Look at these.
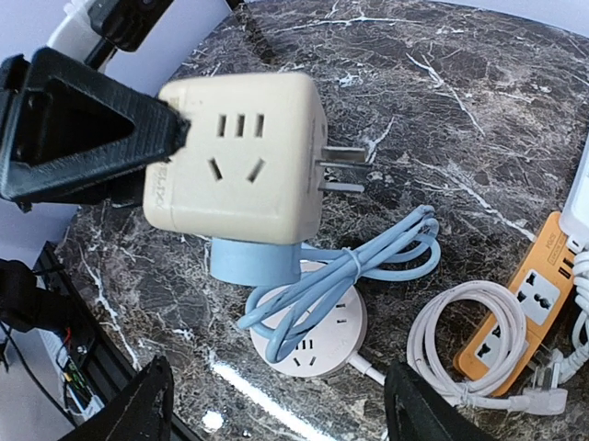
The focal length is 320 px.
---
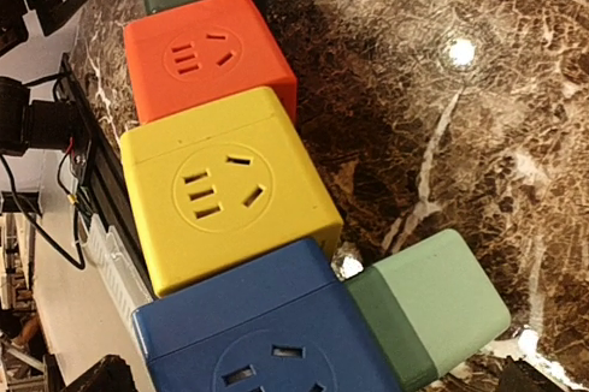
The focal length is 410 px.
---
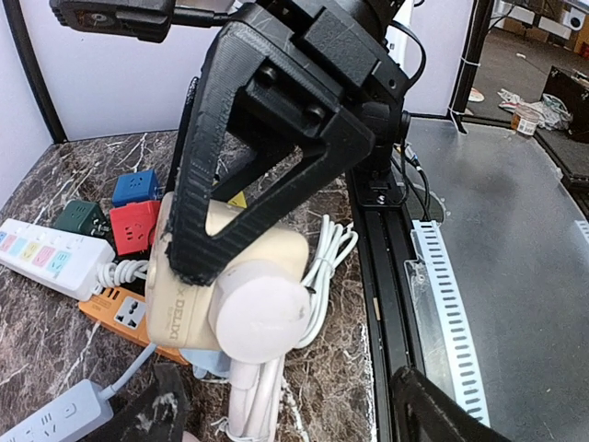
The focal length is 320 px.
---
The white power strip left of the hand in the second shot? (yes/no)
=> Yes.
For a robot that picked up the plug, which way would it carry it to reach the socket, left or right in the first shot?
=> Right.
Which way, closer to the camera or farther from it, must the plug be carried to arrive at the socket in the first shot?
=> Farther.
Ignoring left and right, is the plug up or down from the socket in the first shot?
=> Up.
